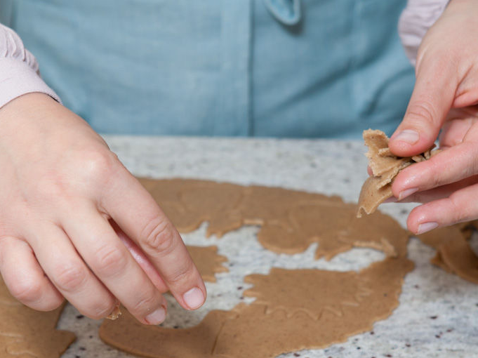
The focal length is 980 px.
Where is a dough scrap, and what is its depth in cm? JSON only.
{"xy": [382, 170], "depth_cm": 58.3}
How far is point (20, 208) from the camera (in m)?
0.51
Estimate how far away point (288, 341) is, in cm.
60.0
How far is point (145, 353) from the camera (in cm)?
59.0
